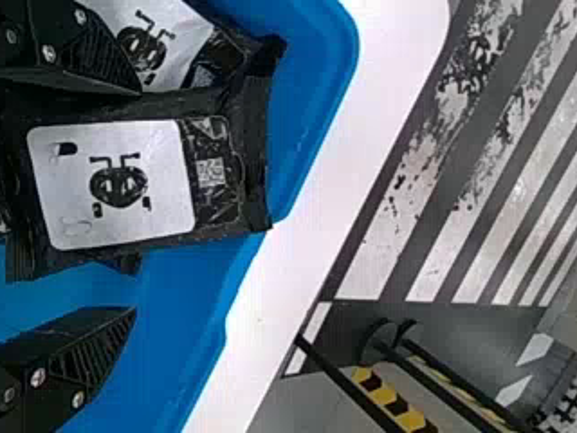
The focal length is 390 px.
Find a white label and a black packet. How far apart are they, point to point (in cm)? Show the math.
White label: at (109, 166), depth ≈ 17.4 cm
Black packet: at (20, 110), depth ≈ 16.5 cm
Difference in the image plane ≈ 4.1 cm
Depth difference = 17.4 − 16.5 = 0.9 cm
Distance = √(difference in the image plane² + depth difference²) = √(4.1² + 0.9²) = 4.2 cm
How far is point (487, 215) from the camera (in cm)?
265.6
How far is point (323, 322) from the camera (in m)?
1.923
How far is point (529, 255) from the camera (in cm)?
364.0
